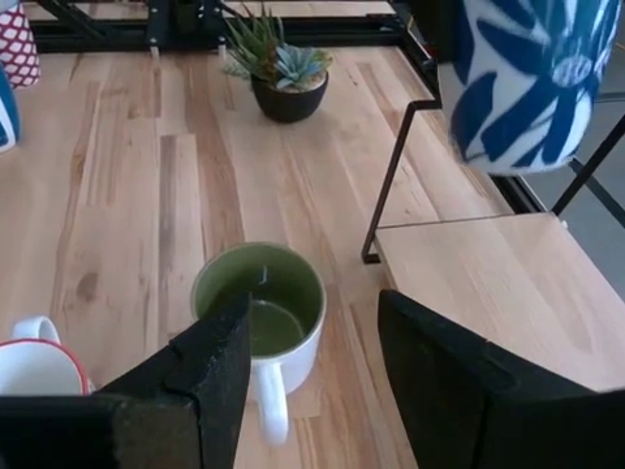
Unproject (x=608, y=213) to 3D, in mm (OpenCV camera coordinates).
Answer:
(1309, -95, 1972)

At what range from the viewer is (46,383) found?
250 mm

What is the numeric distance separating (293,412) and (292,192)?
0.248 meters

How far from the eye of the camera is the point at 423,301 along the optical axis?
0.364m

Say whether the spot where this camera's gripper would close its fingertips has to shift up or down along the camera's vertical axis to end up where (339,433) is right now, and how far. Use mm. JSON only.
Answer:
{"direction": "down", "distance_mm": 135}

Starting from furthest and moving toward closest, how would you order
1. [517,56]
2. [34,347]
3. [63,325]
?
[63,325] → [34,347] → [517,56]

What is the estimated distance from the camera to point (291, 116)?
55.9cm

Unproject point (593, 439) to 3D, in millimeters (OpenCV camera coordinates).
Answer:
(29, 21, 46)

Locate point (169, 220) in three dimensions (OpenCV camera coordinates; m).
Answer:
(-0.153, -0.015, 0.440)

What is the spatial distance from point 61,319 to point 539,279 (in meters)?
0.429

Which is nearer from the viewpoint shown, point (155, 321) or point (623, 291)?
point (155, 321)

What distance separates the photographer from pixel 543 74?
0.684 feet

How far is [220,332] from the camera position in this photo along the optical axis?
7.7 centimetres

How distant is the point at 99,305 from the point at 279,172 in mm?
252

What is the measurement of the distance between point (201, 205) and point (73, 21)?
39.8 cm

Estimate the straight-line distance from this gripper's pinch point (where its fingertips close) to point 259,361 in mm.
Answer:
172

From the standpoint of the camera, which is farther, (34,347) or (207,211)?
(207,211)

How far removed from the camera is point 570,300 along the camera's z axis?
386 millimetres

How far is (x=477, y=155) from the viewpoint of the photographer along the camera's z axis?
9.69 inches

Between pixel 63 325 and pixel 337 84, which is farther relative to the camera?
pixel 337 84

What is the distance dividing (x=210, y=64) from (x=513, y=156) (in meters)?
0.542

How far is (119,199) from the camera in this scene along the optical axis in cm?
44.9

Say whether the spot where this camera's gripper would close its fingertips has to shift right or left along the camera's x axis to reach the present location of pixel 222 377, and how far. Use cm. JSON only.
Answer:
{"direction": "left", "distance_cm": 1.7}

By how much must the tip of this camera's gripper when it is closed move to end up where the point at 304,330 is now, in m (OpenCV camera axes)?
(-0.009, 0.063, 0.252)

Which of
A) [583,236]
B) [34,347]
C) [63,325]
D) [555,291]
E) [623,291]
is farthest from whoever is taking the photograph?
[583,236]

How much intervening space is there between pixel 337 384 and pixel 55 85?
1.829ft

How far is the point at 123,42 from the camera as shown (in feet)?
2.093
